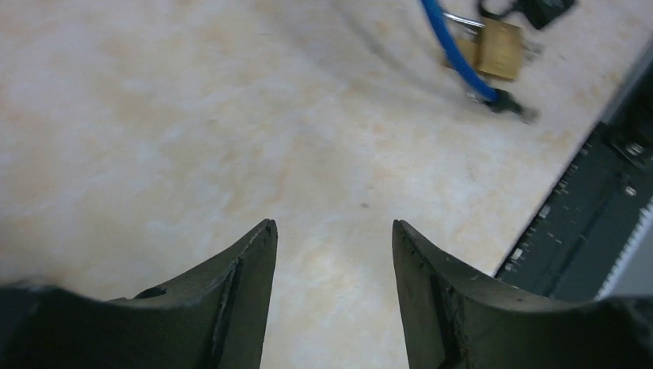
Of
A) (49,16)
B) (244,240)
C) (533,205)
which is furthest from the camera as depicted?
(533,205)

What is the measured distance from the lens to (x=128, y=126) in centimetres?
32.4

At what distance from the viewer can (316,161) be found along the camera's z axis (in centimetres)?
35.2

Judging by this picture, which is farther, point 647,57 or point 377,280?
point 647,57

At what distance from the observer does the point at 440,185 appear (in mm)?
375

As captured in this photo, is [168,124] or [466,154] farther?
[466,154]

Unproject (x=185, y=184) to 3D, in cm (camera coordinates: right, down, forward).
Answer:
(-13.4, 0.0, 32.9)

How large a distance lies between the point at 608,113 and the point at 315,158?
14.95 inches

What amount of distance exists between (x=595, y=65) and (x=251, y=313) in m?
0.52

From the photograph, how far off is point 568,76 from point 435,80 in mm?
183

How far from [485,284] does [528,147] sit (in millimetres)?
378

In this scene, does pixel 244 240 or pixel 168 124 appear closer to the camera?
pixel 244 240

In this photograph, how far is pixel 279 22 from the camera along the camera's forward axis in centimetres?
35.5

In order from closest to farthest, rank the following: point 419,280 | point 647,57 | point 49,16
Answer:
point 419,280 < point 49,16 < point 647,57

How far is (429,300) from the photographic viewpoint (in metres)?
0.09

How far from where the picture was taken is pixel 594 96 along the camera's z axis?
42.0 cm

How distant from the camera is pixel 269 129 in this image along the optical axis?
34.6 cm

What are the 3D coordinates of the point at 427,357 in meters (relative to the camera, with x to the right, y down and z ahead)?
(0.027, 0.047, 0.091)

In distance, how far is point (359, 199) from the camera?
0.36m

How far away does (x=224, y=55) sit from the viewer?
34.3cm

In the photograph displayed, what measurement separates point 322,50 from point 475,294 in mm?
333

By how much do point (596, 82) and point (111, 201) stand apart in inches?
22.45

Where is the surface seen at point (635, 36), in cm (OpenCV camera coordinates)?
(40.8, -19.5, 43.7)
